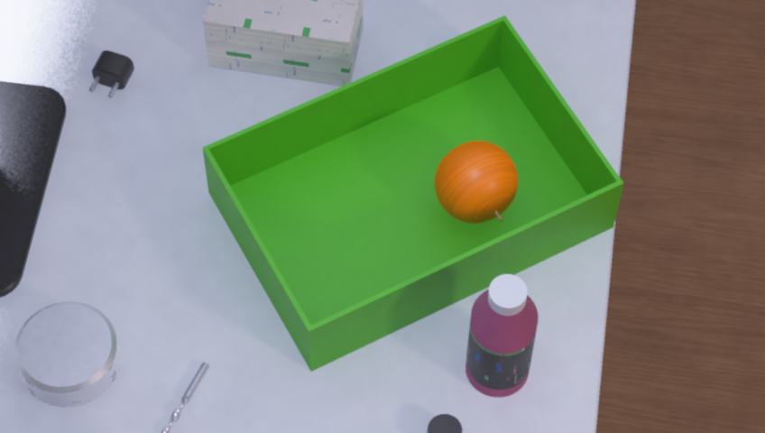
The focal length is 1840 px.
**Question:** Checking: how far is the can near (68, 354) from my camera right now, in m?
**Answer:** 1.52 m

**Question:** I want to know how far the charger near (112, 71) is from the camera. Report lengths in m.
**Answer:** 1.67 m

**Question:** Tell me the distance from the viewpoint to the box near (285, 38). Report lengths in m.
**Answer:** 1.65 m

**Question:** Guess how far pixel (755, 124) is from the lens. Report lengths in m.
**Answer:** 2.54 m

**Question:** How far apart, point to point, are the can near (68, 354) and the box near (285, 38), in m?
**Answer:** 0.35 m

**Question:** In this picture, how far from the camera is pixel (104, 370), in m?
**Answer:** 1.51 m

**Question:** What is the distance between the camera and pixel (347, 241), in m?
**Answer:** 1.61 m

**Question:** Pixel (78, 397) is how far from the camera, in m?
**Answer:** 1.51 m

